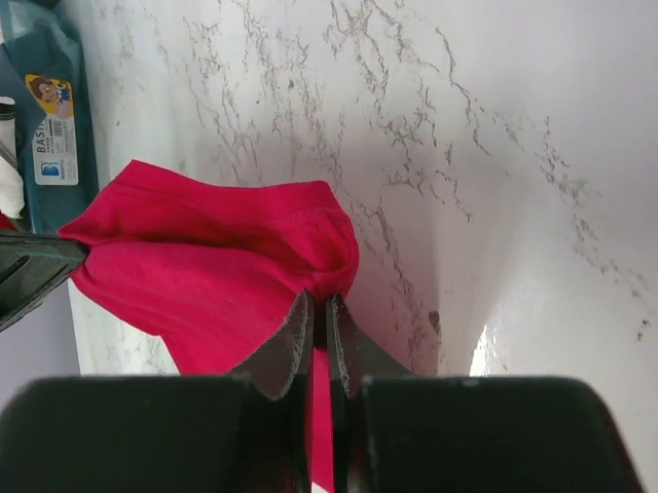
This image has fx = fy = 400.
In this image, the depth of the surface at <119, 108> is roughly 0.458 m.
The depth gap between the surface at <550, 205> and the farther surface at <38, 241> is 0.081 m.
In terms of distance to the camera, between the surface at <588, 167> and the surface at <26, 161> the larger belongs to the surface at <26, 161>.
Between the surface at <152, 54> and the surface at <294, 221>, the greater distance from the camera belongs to the surface at <152, 54>.
